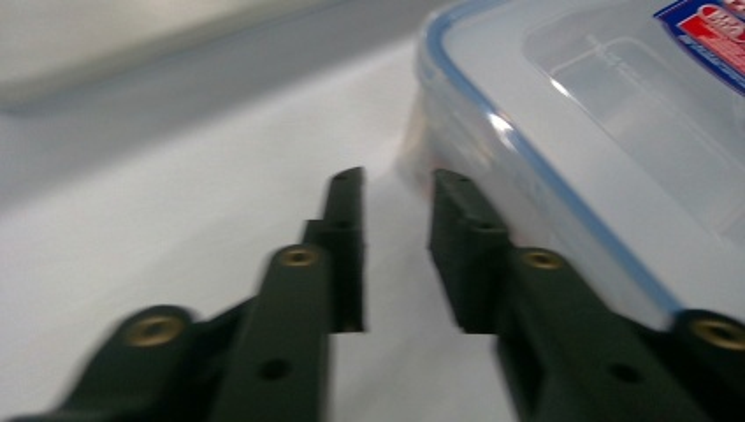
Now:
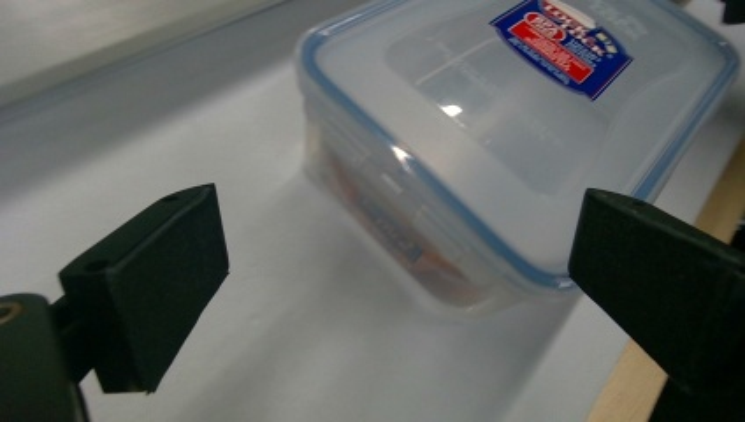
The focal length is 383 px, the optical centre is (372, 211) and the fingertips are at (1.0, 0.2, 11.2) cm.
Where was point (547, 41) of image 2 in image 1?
[729, 42]
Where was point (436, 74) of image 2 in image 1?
[581, 69]
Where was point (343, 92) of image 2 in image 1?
[471, 83]
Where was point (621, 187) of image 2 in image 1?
out of view
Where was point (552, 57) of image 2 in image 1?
[737, 62]
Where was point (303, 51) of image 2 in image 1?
[428, 35]
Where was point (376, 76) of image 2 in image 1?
[510, 68]
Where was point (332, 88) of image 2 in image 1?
[459, 77]
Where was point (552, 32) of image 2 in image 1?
[736, 31]
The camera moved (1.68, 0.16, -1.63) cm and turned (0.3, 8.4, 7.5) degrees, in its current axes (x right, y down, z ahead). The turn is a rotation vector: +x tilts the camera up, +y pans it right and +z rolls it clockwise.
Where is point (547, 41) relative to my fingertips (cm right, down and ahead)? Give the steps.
In image 1: (729, 42)
Lens distortion: small
Without the rotation = (729, 42) rotated by (-0.3, -8.4, -7.5) degrees = (614, 26)
Parallax in x = 614 - 547 = 67 px
Pixels from centre = 614 - 372 = 242 px
Depth = (focal length * move right - pixels from centre * move ahead) / parallax = (383 * 1.68 - 242 * (-1.63)) / 67 = (643.44 - (-394.46)) / 67 = 1037.9 / 67 = 15.5 cm
Right of the camera = (x - centre x) * depth / focal length = (547 - 372) * 15.5 / 383 = 7.1 cm
Down from the camera = (y - centre y) * depth / focal length = (41 - 211) * 15.5 / 383 = -6.9 cm
From the fingertips = (right, down, depth) - fingertips = (7.1, -6.9, 15.5) - (1.0, 0.2, 11.2) = (6.1, -7.1, 4.3) cm
Would the fingertips close on that exact spot? no
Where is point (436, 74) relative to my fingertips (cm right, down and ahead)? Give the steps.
In image 1: (581, 69)
Lens distortion: small
Without the rotation = (581, 69) rotated by (-0.3, -8.4, -7.5) degrees = (495, 59)
Parallax in x = 495 - 436 = 59 px
Pixels from centre = 495 - 372 = 123 px
Depth = (focal length * move right - pixels from centre * move ahead) / parallax = (383 * 1.68 - 123 * (-1.63)) / 59 = (643.44 - (-200.49)) / 59 = 843.93 / 59 = 14.3 cm
Right of the camera = (x - centre x) * depth / focal length = (436 - 372) * 14.3 / 383 = 2.4 cm
Down from the camera = (y - centre y) * depth / focal length = (74 - 211) * 14.3 / 383 = -5.1 cm
From the fingertips = (right, down, depth) - fingertips = (2.4, -5.1, 14.3) - (1.0, 0.2, 11.2) = (1.4, -5.3, 3.1) cm
Would the fingertips close on that exact spot? no
